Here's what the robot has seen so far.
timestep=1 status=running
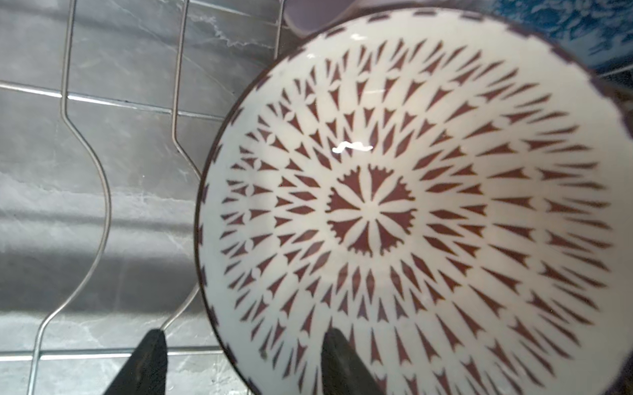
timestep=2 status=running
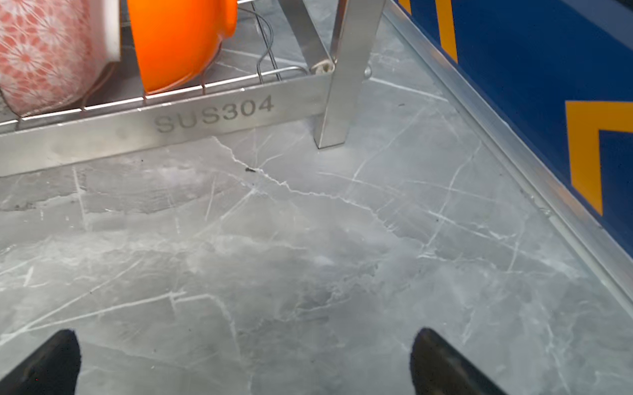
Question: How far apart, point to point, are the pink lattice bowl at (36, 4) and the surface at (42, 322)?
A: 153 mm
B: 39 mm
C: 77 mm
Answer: A

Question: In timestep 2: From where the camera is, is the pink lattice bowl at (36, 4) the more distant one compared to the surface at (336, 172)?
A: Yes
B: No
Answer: B

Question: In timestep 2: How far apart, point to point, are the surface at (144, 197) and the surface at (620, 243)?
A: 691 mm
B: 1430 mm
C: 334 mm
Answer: C

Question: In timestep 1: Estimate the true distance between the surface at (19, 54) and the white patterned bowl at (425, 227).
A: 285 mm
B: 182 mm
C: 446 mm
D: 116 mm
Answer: B

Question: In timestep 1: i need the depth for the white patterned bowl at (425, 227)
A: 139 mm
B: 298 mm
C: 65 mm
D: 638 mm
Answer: A

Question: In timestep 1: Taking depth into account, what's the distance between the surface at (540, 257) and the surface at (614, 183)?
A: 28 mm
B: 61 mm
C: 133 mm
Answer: A

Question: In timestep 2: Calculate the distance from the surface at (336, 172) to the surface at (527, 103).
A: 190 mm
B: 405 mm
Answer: A

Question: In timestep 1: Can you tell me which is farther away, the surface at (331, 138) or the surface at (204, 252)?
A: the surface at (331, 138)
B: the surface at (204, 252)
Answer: A

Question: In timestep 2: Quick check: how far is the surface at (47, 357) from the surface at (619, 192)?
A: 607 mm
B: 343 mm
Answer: B

